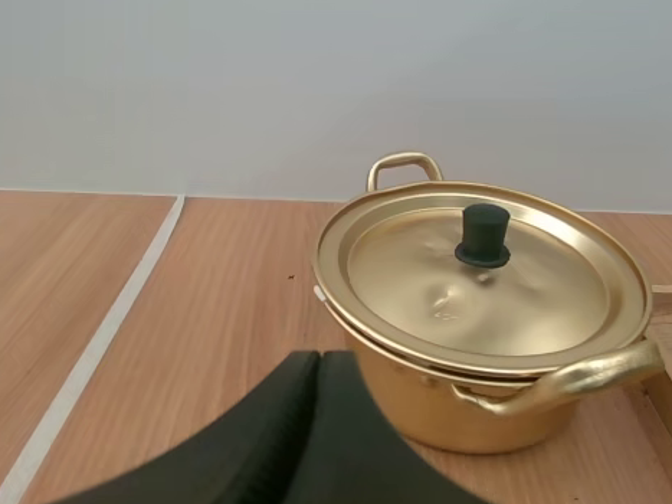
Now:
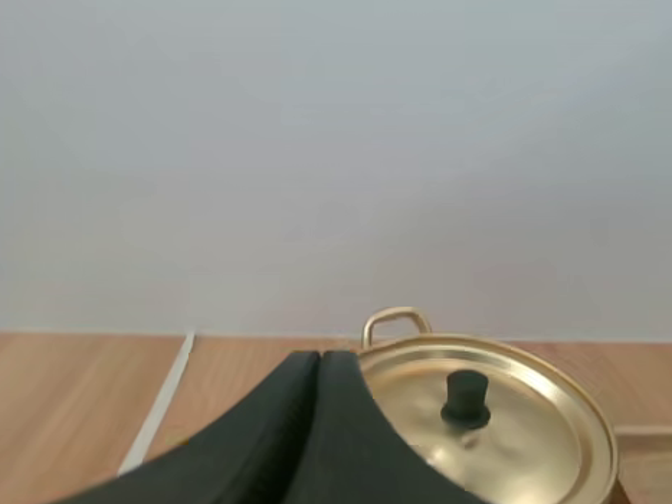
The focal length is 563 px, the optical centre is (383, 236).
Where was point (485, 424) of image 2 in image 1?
[504, 263]
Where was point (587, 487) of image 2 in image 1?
[617, 327]
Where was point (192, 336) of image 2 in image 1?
[182, 197]
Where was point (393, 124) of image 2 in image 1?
out of view
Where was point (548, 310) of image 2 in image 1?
[568, 175]
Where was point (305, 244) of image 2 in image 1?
[304, 94]
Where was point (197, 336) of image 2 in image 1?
[188, 197]
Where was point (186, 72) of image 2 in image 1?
out of view
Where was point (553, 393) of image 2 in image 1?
[577, 241]
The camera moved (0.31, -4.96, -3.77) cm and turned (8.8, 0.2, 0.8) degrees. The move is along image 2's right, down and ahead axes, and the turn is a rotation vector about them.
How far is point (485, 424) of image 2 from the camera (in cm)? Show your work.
In image 1: (504, 263)
Lens distortion: small
Without the rotation = (504, 263) rotated by (-8.8, -0.2, -0.8) degrees = (505, 349)
Disparity in y = 349 - 424 = -75 px
Pixels from centre = 349 - 236 = 113 px
Depth = (focal length × move down - pixels from centre × move ahead) / disparity = (563 × (-4.96) - 113 × (-3.77)) / (-75) = (-2792.48 - (-426.01)) / (-75) = -2366.47 / (-75) = 31.6 cm
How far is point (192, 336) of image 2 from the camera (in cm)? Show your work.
In image 1: (182, 197)
Lens distortion: small
Without the rotation = (182, 197) rotated by (-8.8, -0.2, -0.8) degrees = (180, 286)
Disparity in y = 286 - 336 = -50 px
Pixels from centre = 286 - 236 = 50 px
Depth = (focal length × move down - pixels from centre × move ahead) / disparity = (563 × (-4.96) - 50 × (-3.77)) / (-50) = (-2792.48 - (-188.5)) / (-50) = -2603.98 / (-50) = 52.1 cm
